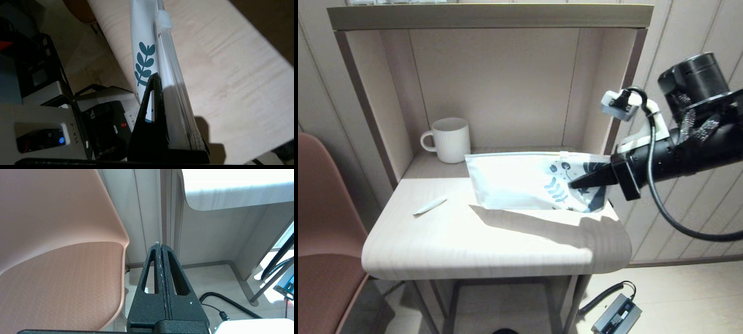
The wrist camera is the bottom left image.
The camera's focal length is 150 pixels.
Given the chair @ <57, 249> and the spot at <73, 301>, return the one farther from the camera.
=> The chair @ <57, 249> is farther.
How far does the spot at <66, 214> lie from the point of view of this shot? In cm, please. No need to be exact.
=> 50 centimeters or so.
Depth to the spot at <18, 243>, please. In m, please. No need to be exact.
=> About 0.49 meters.
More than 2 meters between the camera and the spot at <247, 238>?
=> no
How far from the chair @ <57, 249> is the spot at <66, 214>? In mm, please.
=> I'd say 127 millimeters.
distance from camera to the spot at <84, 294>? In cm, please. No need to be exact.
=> That's 41 centimeters.
